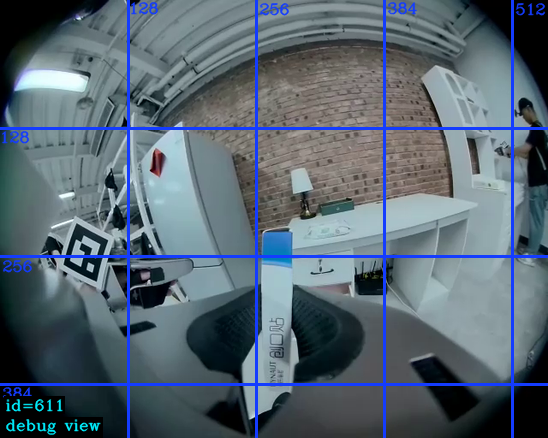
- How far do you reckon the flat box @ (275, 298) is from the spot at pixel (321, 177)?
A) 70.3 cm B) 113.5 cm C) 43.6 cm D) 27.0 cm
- B)
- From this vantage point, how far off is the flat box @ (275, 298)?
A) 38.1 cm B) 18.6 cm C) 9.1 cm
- C)
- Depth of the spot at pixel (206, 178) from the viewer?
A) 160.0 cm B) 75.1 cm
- B)
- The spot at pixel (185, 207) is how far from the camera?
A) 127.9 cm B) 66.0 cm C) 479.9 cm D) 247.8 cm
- B)
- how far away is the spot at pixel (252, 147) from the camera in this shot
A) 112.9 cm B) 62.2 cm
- A)
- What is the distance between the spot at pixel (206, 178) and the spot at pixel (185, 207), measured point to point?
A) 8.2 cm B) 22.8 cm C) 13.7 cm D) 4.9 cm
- B)
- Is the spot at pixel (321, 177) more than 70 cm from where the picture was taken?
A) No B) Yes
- B)
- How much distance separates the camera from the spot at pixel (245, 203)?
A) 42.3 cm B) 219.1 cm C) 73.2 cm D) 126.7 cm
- D)
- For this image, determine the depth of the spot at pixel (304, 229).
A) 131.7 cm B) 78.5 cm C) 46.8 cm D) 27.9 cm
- B)
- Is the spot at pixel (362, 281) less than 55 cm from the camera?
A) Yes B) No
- B)
